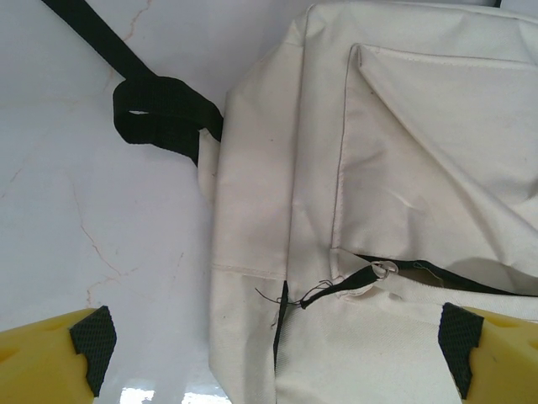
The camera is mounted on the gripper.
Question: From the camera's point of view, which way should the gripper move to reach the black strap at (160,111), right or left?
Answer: left

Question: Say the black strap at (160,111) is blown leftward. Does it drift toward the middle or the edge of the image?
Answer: the edge

